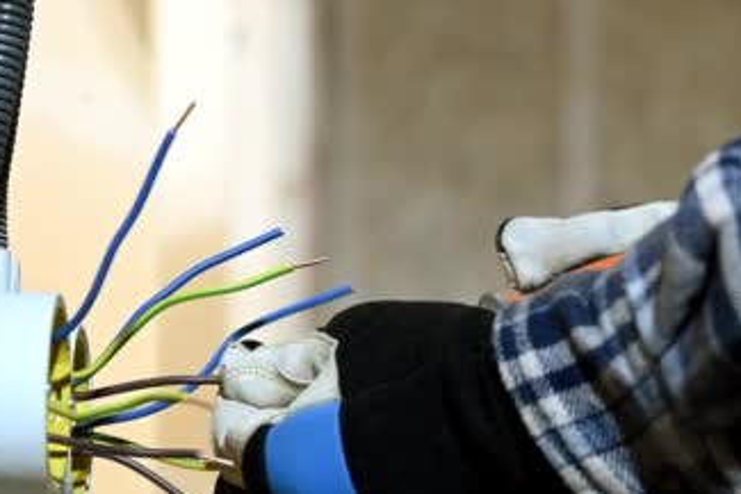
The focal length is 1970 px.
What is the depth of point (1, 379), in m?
0.658
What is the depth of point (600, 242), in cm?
70.6
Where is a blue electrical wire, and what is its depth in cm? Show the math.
Pixel: (222, 351)
Edge pixels: (78, 429), (349, 285)
Size in the image = √((349 − 78)² + (429 − 285)²) = 307 px
Real size ≈ 11.6 cm
Distance from the camera = focal length × real size ÷ size in the image = 1970 × 11.6 ÷ 307 = 74.4 cm
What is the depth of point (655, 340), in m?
0.614
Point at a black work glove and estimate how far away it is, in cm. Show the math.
Pixel: (381, 463)
Edge pixels: (217, 449), (555, 472)
Size in the image = √((555 − 217)² + (472 − 449)²) = 339 px
Real size ≈ 11.5 cm
Distance from the camera = focal length × real size ÷ size in the image = 1970 × 11.5 ÷ 339 = 66.8 cm
